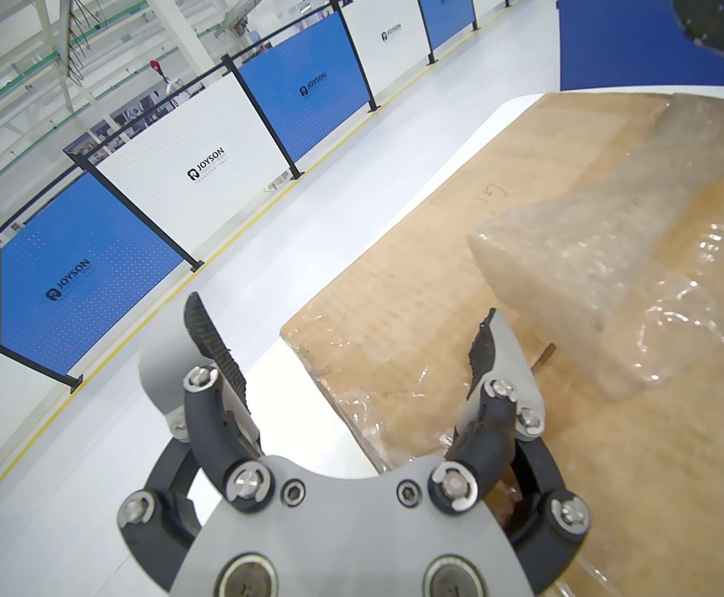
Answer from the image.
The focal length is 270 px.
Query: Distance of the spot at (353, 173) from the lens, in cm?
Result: Roughly 248.1 cm from the viewpoint.
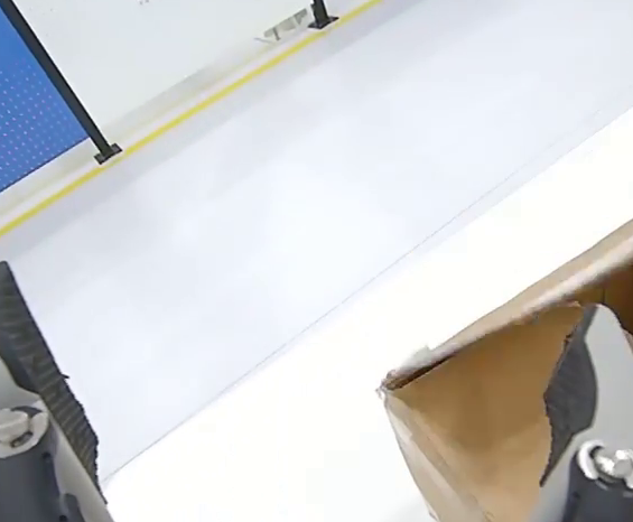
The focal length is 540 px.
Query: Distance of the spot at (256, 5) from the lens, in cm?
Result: Roughly 292.4 cm from the viewpoint.
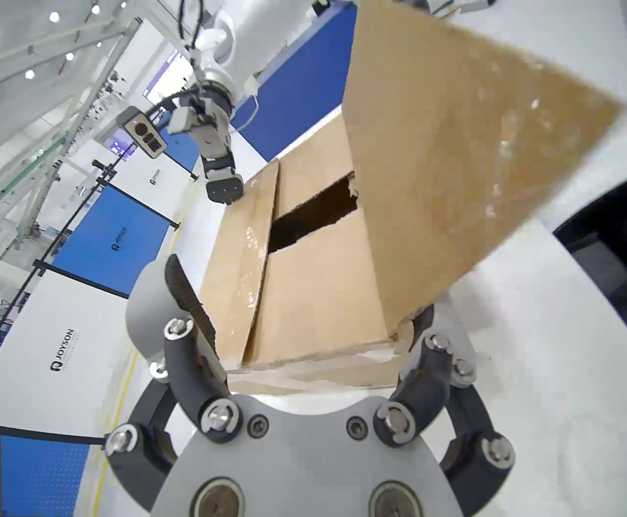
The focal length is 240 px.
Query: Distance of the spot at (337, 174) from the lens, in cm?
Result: Roughly 25.5 cm from the viewpoint.
